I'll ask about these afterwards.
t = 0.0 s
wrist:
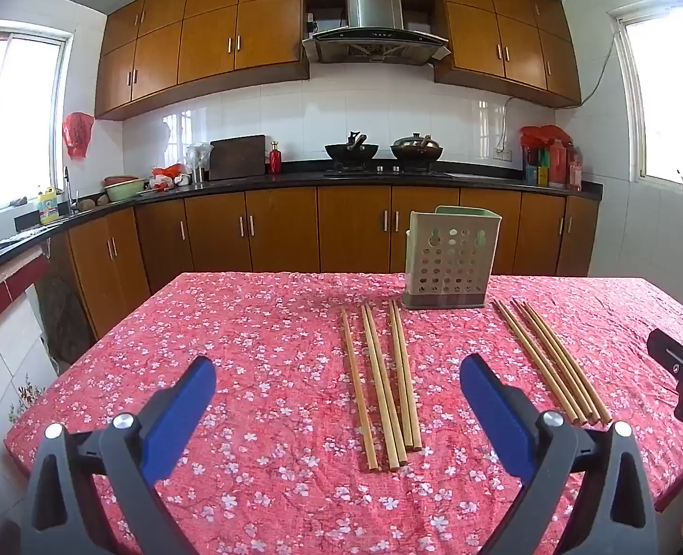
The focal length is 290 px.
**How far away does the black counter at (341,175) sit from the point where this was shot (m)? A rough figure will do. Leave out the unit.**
1.56

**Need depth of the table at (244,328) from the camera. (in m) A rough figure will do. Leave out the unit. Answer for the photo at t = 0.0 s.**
0.39

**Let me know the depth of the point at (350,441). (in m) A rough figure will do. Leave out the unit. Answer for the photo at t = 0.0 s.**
0.22

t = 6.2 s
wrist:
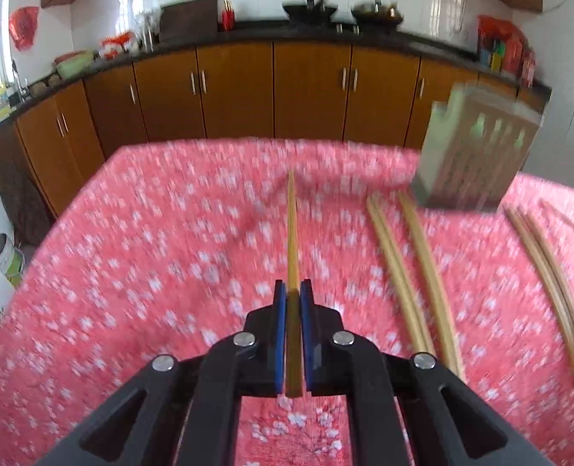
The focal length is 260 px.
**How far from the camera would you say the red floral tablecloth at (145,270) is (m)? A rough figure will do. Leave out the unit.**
0.21

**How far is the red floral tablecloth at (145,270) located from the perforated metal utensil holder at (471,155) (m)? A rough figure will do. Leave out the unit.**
0.34

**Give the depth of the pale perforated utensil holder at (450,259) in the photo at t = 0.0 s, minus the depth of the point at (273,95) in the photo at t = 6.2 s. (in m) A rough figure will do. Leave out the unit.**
-0.82

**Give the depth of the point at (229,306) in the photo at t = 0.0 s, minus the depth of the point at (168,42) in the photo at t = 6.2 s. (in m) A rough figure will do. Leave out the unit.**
-0.76

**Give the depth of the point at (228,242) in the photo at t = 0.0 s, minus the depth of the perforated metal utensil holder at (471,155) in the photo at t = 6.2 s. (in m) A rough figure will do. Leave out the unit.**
1.37

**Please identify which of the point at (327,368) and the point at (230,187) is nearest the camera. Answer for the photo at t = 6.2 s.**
point at (327,368)

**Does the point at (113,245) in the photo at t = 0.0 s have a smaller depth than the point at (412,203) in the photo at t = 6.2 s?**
No.

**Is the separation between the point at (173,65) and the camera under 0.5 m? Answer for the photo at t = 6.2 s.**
No.

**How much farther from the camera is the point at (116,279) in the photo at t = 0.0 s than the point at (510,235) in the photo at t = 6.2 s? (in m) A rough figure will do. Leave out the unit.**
1.10

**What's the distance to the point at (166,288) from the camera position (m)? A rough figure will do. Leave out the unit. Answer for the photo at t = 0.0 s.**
0.52

